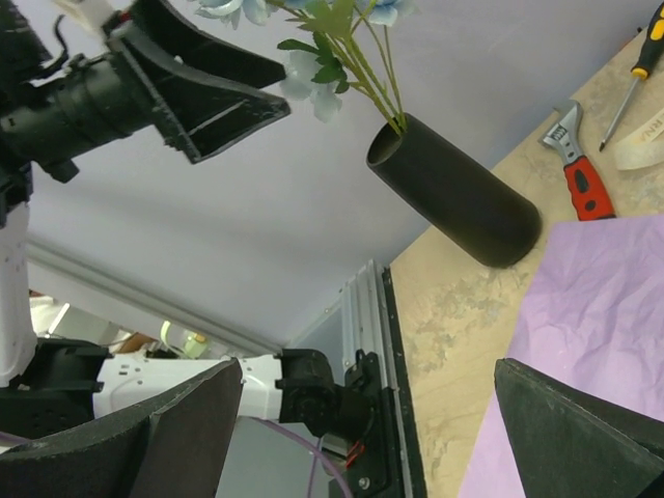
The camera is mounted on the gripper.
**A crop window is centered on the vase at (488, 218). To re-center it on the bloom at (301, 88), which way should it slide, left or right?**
Left

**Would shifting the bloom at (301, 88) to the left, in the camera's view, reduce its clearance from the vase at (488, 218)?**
No

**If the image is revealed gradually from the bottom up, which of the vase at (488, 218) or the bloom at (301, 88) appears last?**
The bloom

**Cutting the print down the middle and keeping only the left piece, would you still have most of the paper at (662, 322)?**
No

